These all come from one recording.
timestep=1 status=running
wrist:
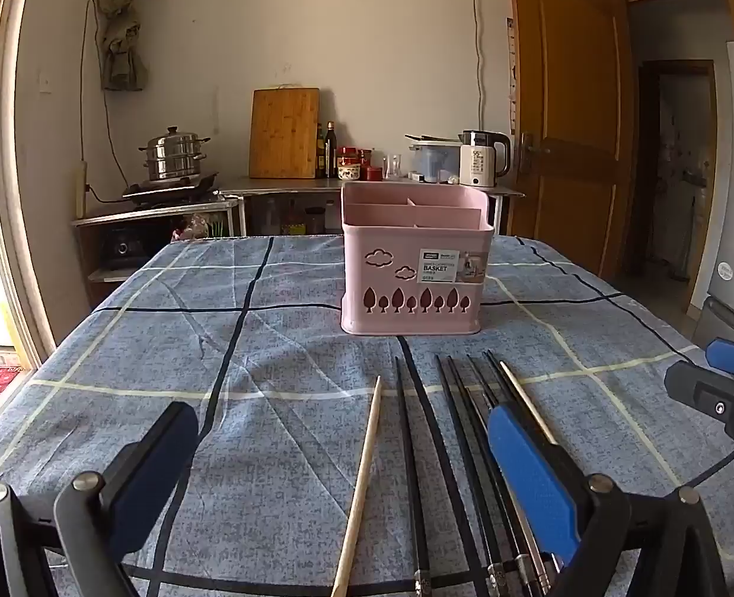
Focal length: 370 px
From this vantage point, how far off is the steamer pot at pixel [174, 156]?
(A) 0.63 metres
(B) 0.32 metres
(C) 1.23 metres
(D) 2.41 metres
(C) 1.23 metres

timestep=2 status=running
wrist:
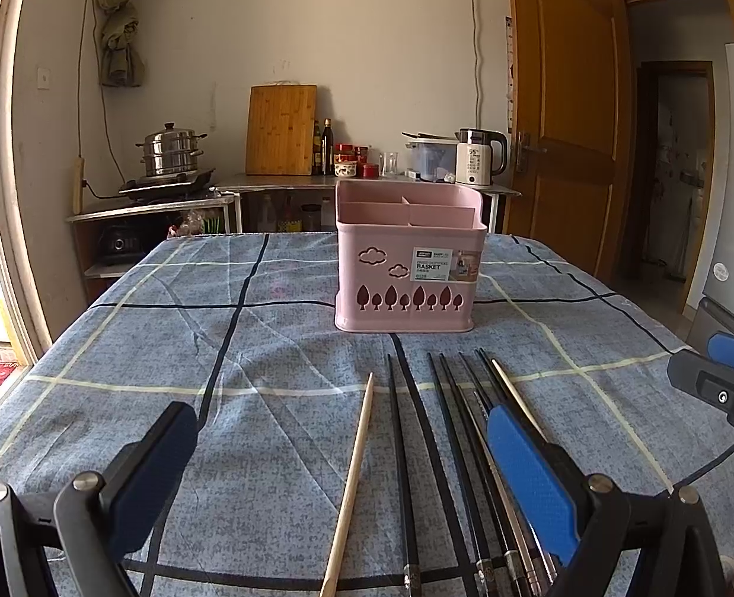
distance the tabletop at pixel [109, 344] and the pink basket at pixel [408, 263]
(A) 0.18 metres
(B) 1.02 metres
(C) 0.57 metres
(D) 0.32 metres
(D) 0.32 metres

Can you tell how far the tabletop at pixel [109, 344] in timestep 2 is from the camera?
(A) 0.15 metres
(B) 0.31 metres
(B) 0.31 metres

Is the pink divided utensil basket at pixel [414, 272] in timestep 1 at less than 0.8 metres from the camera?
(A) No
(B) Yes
(B) Yes

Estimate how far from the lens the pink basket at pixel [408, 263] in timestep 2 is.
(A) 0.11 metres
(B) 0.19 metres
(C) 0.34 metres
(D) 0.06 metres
(C) 0.34 metres

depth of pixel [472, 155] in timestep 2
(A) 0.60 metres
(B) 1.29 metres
(B) 1.29 metres

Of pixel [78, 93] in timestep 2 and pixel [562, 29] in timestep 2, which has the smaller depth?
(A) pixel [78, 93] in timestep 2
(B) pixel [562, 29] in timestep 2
(A) pixel [78, 93] in timestep 2

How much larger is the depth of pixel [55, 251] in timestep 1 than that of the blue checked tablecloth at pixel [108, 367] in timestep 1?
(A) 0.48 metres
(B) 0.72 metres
(B) 0.72 metres

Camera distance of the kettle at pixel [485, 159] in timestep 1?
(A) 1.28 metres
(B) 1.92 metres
(A) 1.28 metres

